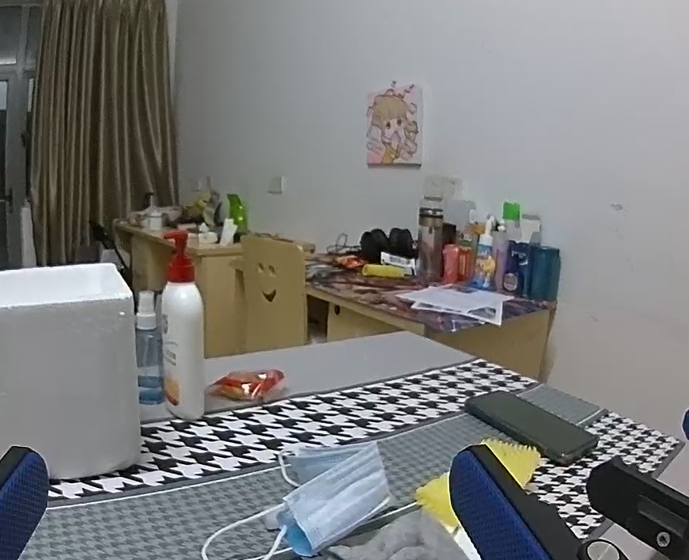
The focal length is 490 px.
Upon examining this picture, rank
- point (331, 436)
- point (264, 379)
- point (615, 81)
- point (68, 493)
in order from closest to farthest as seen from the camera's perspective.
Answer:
point (68, 493)
point (331, 436)
point (264, 379)
point (615, 81)

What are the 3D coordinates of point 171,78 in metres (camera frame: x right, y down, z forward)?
(-1.391, -1.727, 3.686)

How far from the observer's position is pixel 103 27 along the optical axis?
3.225 m

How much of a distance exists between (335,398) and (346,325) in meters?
0.628

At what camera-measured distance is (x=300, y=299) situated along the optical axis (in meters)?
1.300

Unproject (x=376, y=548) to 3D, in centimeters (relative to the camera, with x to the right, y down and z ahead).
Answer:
(2.8, 17.5, 28.9)

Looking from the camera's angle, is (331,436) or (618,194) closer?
(331,436)

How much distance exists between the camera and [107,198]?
349.2cm

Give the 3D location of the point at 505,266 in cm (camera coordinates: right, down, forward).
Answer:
(47.1, -4.2, 136.2)

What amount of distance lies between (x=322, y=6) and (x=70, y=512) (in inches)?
90.55

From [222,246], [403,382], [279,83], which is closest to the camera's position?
[403,382]

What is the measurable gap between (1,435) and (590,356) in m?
1.336

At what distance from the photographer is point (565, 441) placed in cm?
46.1

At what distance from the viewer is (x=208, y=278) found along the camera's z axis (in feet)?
6.404

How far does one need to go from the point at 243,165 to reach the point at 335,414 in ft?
8.268

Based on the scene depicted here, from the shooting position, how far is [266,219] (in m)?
2.635

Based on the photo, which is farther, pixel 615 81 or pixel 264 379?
pixel 615 81

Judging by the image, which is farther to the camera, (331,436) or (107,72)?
(107,72)

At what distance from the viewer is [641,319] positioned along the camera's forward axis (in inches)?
43.48

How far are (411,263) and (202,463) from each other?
1.195 metres

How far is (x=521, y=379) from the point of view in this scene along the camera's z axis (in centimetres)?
67.9

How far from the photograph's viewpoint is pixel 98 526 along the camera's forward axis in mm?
292

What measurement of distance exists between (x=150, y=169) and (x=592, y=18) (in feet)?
11.297
